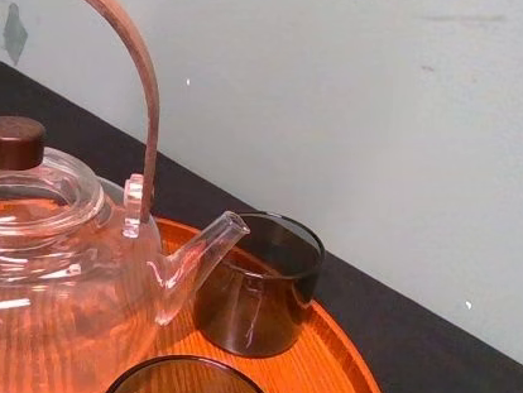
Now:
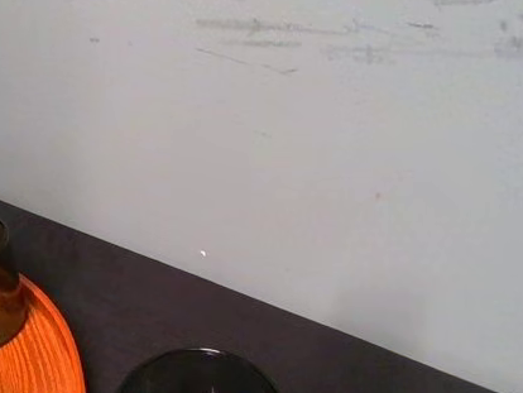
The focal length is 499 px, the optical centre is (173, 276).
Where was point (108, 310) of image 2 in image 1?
[369, 339]
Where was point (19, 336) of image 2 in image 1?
[294, 346]
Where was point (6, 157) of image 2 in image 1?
[261, 160]
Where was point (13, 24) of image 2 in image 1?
[331, 37]
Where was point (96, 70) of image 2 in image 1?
[418, 98]
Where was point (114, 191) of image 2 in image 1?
[383, 219]
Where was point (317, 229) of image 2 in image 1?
out of view
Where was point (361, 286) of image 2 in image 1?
out of view
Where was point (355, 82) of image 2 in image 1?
out of view
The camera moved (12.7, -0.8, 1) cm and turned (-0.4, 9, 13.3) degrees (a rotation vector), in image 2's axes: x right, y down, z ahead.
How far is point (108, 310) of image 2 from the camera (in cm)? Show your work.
In image 1: (369, 339)
Lens distortion: small
Without the rotation = (369, 339) rotated by (0.4, -9, -13.3) degrees = (292, 297)
Parallax in x = 292 − 108 = 184 px
Pixels from centre = 292 − 173 = 119 px
Depth = (focal length × move right − pixels from centre × move ahead) / parallax = (499 × 12.7 − 119 × 1) / 184 = (6337.3 − 119) / 184 = 6218.3 / 184 = 33.8 cm
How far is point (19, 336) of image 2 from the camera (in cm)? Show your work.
In image 1: (294, 346)
Lens distortion: small
Without the rotation = (294, 346) rotated by (0.4, -9, -13.3) degrees = (226, 321)
Parallax in x = 226 − 19 = 207 px
Pixels from centre = 226 − 173 = 53 px
Depth = (focal length × move right − pixels from centre × move ahead) / parallax = (499 × 12.7 − 53 × 1) / 207 = (6337.3 − 53) / 207 = 6284.3 / 207 = 30.4 cm
